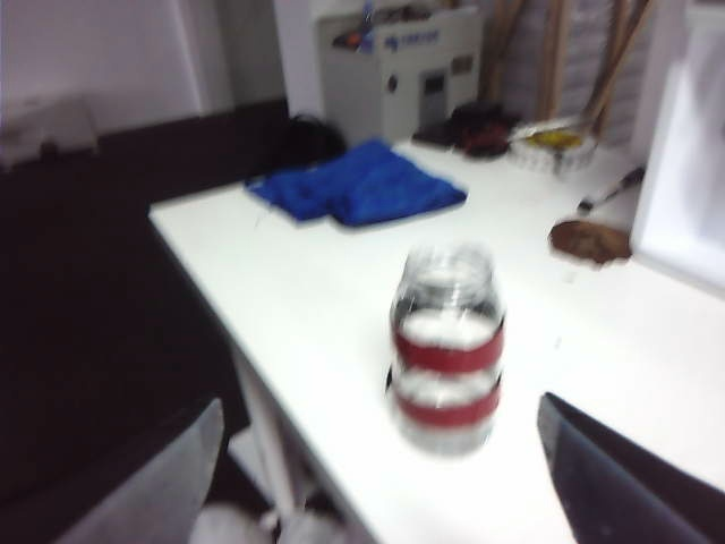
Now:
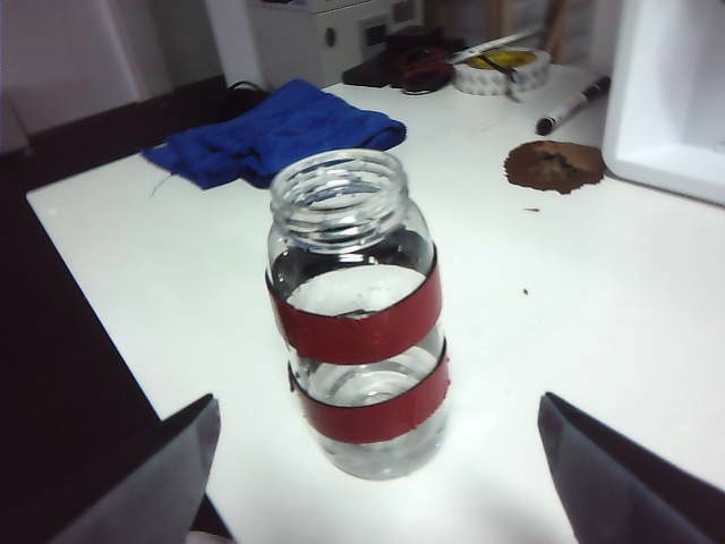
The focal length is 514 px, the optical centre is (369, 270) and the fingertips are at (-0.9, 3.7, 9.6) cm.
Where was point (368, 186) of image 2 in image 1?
[468, 267]
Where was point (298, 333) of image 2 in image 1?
[407, 352]
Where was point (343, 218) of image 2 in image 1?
[449, 285]
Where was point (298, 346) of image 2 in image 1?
[404, 361]
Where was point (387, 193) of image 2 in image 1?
[479, 274]
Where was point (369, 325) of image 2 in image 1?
[456, 356]
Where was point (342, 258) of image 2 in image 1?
[444, 309]
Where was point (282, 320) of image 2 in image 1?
[396, 341]
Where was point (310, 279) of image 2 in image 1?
[421, 319]
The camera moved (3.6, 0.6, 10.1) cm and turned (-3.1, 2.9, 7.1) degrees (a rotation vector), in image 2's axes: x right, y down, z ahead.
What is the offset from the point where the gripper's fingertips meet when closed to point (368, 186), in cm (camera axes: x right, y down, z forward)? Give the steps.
Match in image 1: (468, 267)
Lens distortion: small
Without the rotation = (468, 267) rotated by (3.1, -2.9, -7.1) degrees = (439, 229)
Parallax in x = 439 - 368 = 71 px
Pixels from centre = 439 - 369 = 70 px
Depth = (focal length * move right - pixels from centre * move ahead) / parallax = (514 * 3.6 - 70 * 10.1) / 71 = (1850.4 - 707) / 71 = 1143.4 / 71 = 16.1 cm
Right of the camera = (x - centre x) * depth / focal length = (368 - 369) * 16.1 / 514 = 0.0 cm
Down from the camera = (y - centre y) * depth / focal length = (186 - 270) * 16.1 / 514 = -2.6 cm
From the fingertips = (right, down, depth) - fingertips = (0.0, -2.6, 16.1) - (-0.9, 3.7, 9.6) = (0.9, -6.3, 6.5) cm
Between the fingers? no
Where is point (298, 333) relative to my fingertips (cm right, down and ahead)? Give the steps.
Match in image 1: (407, 352)
Lens distortion: small
Without the rotation = (407, 352) rotated by (3.1, -2.9, -7.1) degrees = (389, 320)
Parallax in x = 389 - 298 = 91 px
Pixels from centre = 389 - 369 = 20 px
Depth = (focal length * move right - pixels from centre * move ahead) / parallax = (514 * 3.6 - 20 * 10.1) / 91 = (1850.4 - 202) / 91 = 1648.4 / 91 = 18.1 cm
Right of the camera = (x - centre x) * depth / focal length = (298 - 369) * 18.1 / 514 = -2.5 cm
Down from the camera = (y - centre y) * depth / focal length = (333 - 270) * 18.1 / 514 = 2.2 cm
From the fingertips = (right, down, depth) - fingertips = (-2.5, 2.2, 18.1) - (-0.9, 3.7, 9.6) = (-1.6, -1.5, 8.5) cm
Between the fingers? no
